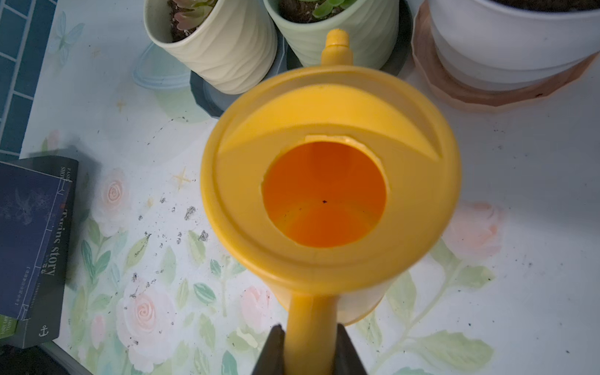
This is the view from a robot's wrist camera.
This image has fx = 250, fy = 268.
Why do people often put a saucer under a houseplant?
To catch draining water
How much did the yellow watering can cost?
I can't tell its price from the photo.
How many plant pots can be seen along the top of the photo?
There are three plant pots.
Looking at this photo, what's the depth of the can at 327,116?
about 9.7 cm
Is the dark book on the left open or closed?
Closed
